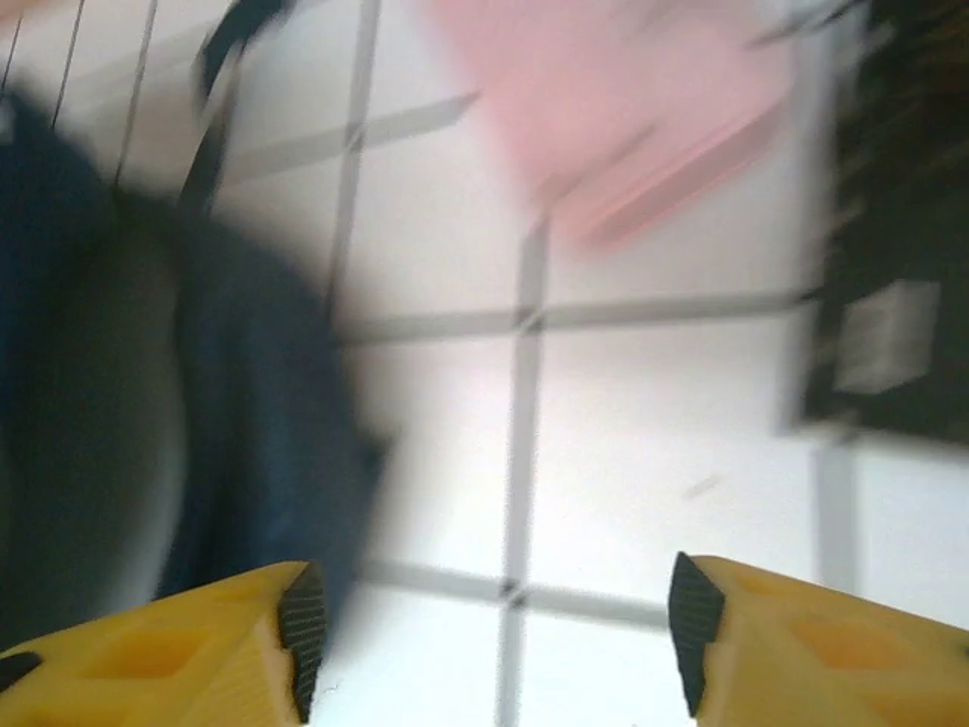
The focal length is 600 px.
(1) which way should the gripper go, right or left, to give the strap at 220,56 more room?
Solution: right
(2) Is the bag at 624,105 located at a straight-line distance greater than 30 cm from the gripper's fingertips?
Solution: no
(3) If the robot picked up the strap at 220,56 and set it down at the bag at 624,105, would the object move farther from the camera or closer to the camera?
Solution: closer
